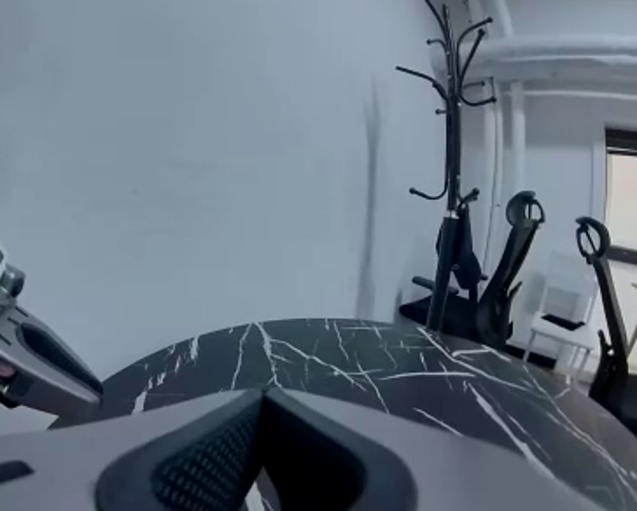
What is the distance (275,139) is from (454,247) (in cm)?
67.3

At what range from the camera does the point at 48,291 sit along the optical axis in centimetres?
32.6

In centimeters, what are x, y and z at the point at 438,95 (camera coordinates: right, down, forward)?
(87.6, -111.3, 167.8)

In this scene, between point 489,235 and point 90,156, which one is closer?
point 90,156

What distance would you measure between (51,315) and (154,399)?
0.988ft

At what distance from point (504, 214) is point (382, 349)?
5.775 feet

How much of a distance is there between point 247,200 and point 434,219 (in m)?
1.51

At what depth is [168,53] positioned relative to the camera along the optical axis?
43.3 cm

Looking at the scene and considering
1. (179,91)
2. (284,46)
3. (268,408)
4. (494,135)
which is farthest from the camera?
(494,135)

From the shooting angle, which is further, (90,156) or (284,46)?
(284,46)

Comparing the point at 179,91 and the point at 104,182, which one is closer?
the point at 104,182

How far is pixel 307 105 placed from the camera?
76.5 centimetres

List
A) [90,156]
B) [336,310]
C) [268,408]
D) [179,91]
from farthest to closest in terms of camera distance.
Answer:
[336,310] > [179,91] > [90,156] > [268,408]

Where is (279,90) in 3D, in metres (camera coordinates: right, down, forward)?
(-0.097, -0.473, 0.677)

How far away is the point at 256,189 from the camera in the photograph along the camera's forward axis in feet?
2.20

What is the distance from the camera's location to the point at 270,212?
2.359ft

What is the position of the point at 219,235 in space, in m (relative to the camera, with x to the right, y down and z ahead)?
(-0.239, -0.051, 0.606)

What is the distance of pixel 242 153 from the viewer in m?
0.62

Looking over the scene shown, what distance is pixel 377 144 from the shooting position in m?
1.10

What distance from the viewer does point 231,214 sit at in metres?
0.62

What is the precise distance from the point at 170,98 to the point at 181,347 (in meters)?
0.52

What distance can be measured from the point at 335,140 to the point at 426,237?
107.1cm

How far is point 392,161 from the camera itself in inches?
48.00
